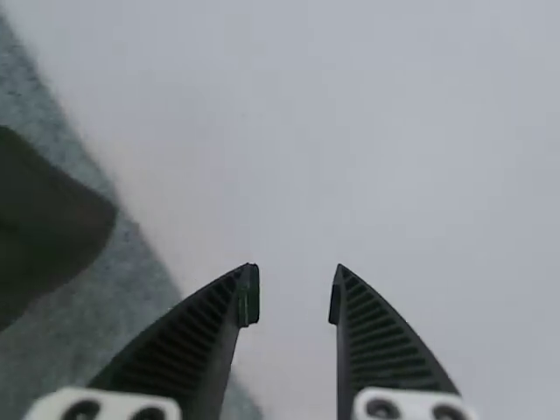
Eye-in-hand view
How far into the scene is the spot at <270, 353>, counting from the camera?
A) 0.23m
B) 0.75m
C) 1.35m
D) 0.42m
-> D
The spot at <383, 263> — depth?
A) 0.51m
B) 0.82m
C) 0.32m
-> C
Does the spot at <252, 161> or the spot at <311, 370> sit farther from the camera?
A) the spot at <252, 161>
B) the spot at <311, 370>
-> B
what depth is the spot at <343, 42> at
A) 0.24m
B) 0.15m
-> A
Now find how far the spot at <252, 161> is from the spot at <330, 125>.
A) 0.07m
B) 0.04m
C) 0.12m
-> A
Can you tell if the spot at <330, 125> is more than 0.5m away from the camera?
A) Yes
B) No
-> B
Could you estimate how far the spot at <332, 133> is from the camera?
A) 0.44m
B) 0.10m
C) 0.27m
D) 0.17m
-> C
